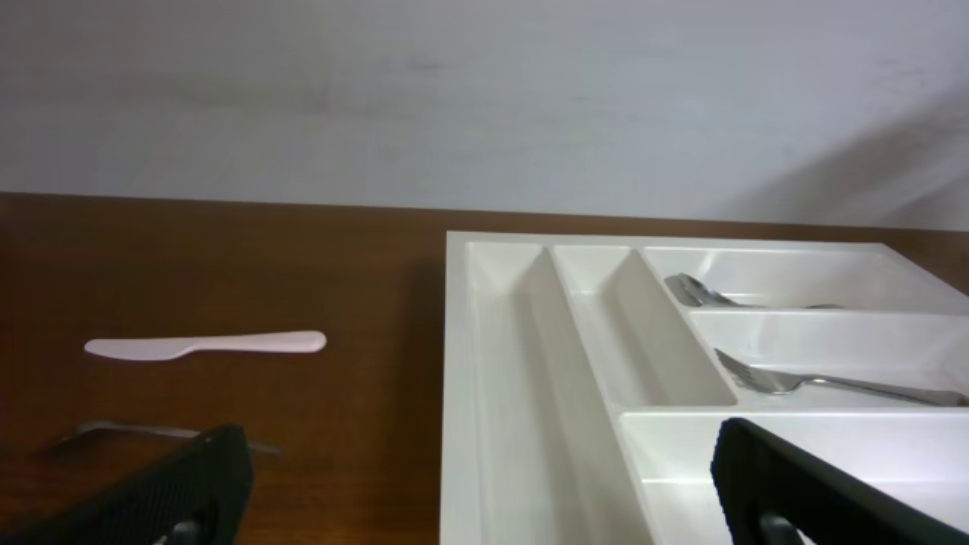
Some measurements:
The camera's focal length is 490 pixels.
Would swinging the camera left bring the metal handle at (933, 395) closer to the middle of the image? no
Which direction, left or right, would the metal handle at (933, 395) need to go to end up on the other side of the fork at (768, 380) as seen by the camera? left
To shove the fork at (768, 380) toward the middle of the image, which side of it do you press on, right or left? right
